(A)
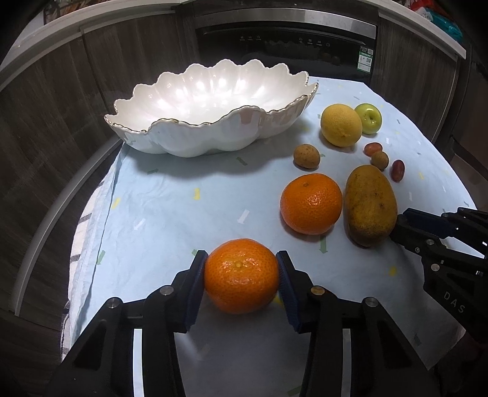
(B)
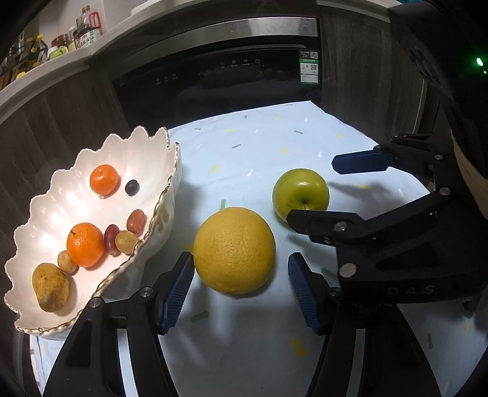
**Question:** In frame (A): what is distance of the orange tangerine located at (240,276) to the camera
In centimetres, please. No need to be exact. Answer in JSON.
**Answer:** {"estimate_cm": 9}

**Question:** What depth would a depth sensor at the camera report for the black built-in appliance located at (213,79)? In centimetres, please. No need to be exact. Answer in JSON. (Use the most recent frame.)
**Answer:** {"estimate_cm": 38}

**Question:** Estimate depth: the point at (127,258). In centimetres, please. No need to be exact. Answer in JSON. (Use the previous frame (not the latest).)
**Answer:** {"estimate_cm": 13}

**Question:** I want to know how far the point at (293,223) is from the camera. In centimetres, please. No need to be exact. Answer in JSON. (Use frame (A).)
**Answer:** {"estimate_cm": 12}

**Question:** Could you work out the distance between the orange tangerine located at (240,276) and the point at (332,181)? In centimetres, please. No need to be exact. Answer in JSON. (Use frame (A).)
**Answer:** {"estimate_cm": 9}

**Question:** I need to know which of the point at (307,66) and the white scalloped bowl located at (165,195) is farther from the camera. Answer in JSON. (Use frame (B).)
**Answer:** {"estimate": "point at (307,66)"}

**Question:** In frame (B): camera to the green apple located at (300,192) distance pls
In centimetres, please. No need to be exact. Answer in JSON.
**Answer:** {"estimate_cm": 13}

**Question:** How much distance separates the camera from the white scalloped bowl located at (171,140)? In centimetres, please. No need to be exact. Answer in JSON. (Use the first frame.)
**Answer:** {"estimate_cm": 14}

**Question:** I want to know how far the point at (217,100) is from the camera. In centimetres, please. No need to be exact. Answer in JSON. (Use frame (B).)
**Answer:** {"estimate_cm": 43}

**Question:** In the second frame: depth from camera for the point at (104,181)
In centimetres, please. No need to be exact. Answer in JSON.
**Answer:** {"estimate_cm": 20}

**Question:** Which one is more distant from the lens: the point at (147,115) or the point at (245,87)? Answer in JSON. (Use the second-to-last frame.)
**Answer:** {"estimate": "point at (245,87)"}

